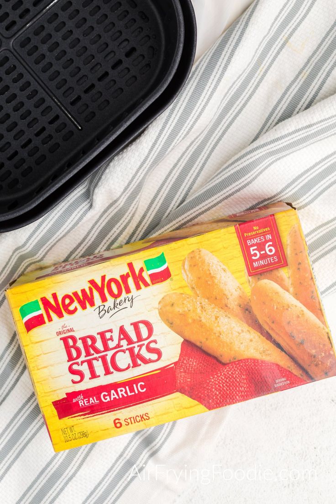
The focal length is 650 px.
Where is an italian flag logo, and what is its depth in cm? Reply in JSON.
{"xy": [32, 315], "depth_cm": 47.9}
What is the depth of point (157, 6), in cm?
48.5
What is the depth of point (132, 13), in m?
0.485
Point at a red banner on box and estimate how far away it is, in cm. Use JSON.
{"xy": [118, 394], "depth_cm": 48.9}
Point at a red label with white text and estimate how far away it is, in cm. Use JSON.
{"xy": [261, 245], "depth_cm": 47.8}
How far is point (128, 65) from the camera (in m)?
0.488
